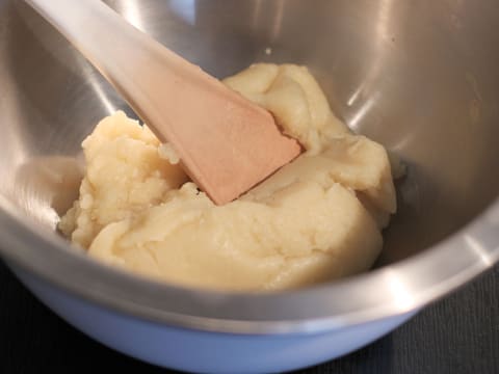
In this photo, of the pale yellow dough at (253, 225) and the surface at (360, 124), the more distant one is the surface at (360, 124).
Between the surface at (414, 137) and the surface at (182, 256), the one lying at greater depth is the surface at (414, 137).
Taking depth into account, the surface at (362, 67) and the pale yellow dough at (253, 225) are 139 mm apart.
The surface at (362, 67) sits 488 mm from the camera.
